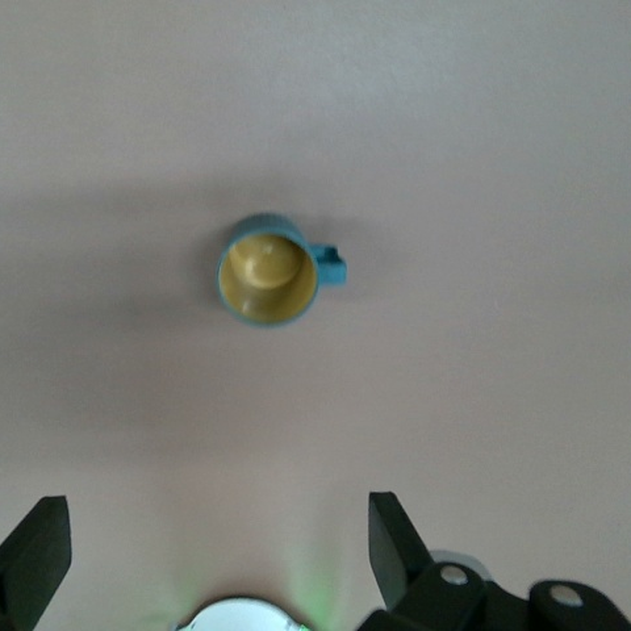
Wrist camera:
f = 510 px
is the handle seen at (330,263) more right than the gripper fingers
Yep
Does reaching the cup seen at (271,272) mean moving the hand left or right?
Right, that's it.
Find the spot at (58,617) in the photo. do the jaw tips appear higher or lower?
In the photo, the jaw tips appear higher than the spot at (58,617).
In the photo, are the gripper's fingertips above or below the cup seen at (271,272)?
In the photo, the gripper's fingertips are below the cup seen at (271,272).
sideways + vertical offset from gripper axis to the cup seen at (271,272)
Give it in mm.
Move 32 mm to the right and 64 mm up.
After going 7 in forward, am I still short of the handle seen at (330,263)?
Yep
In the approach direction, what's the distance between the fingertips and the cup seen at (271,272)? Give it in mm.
342 mm or so.
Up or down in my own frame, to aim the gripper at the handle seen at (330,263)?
It's up in the gripper's frame.
